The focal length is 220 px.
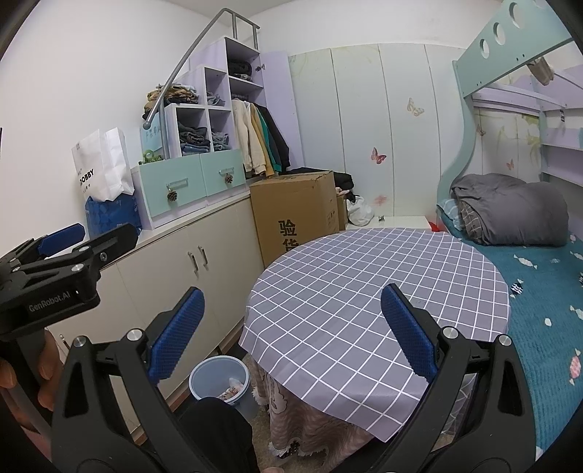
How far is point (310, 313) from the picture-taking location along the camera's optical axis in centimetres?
37.4

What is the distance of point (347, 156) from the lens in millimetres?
1733

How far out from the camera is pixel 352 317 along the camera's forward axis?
34.4cm

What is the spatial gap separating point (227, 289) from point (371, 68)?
6.236ft

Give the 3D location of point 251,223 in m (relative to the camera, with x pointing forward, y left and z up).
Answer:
(1.399, 0.258, 0.008)

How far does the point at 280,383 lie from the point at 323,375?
58 millimetres

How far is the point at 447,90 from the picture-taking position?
1206 mm

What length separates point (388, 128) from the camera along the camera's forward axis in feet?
5.011

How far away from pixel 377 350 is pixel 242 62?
2.071 meters

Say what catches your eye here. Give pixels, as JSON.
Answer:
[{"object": "bed", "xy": [547, 291]}]

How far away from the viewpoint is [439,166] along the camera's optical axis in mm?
1452

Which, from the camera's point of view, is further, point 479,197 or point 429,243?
point 479,197

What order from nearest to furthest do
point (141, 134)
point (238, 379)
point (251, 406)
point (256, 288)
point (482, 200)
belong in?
point (256, 288) → point (251, 406) → point (238, 379) → point (482, 200) → point (141, 134)

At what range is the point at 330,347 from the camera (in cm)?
29.0

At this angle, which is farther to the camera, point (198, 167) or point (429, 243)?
point (198, 167)

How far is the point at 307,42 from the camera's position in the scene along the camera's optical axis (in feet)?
4.869

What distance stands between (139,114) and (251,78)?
3.477 ft

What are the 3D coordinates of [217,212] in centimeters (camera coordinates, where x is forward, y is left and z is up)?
(111.8, 39.2, 6.3)
